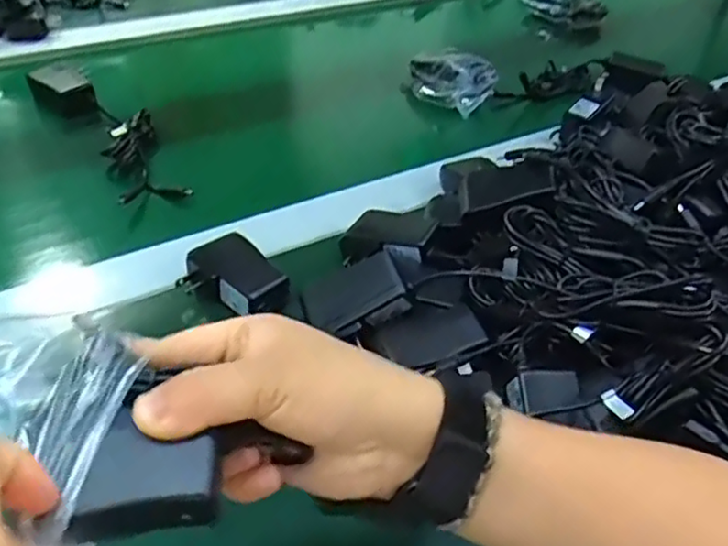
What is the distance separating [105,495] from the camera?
0.726ft

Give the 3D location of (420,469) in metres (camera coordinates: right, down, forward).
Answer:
(0.022, 0.077, 0.260)

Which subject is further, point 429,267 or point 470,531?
point 429,267

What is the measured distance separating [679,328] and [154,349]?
297 millimetres

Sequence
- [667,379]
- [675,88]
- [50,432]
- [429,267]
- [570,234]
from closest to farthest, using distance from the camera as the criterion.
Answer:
[50,432] → [667,379] → [570,234] → [429,267] → [675,88]

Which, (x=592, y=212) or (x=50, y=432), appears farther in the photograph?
(x=592, y=212)

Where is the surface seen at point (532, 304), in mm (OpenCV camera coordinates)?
(106, 20, 419)

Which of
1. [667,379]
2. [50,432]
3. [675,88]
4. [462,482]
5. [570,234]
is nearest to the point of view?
[50,432]

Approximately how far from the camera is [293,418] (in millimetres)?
245

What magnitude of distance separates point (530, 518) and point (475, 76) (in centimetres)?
56.8

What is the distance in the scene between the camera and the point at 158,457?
0.230 meters

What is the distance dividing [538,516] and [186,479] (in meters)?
0.146

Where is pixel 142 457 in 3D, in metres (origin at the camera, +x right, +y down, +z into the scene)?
(-0.077, 0.064, 0.229)

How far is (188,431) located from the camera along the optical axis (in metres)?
0.232

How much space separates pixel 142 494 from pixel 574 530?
18.0 cm

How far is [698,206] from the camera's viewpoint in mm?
465

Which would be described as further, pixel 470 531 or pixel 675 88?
pixel 675 88

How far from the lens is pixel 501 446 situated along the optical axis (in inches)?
10.57

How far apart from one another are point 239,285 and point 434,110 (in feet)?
1.330

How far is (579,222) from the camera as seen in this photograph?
1.393ft

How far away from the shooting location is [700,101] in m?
0.557

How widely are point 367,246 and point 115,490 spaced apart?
303 mm

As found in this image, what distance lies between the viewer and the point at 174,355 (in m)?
0.271
